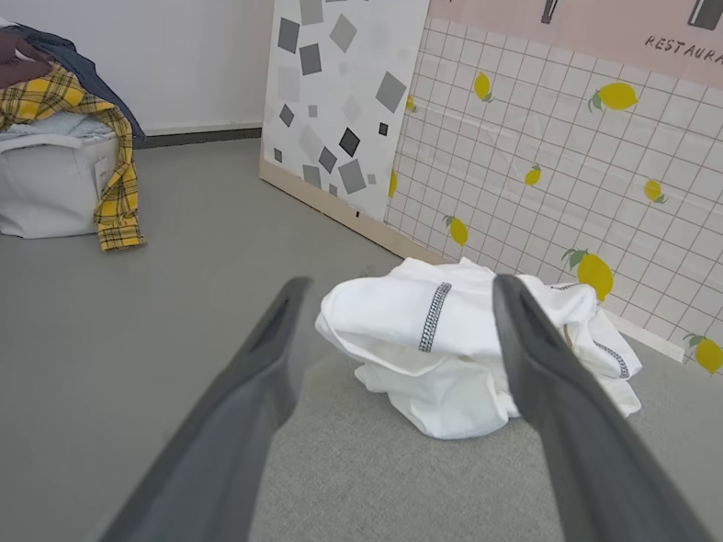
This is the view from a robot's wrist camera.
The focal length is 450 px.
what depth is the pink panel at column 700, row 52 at 71.2 cm
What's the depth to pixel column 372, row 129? 119.7 cm
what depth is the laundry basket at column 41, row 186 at 101.6 cm
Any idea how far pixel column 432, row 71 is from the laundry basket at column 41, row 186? 91.4 cm
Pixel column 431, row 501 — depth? 27.1 cm
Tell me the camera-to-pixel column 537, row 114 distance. 91.6 cm
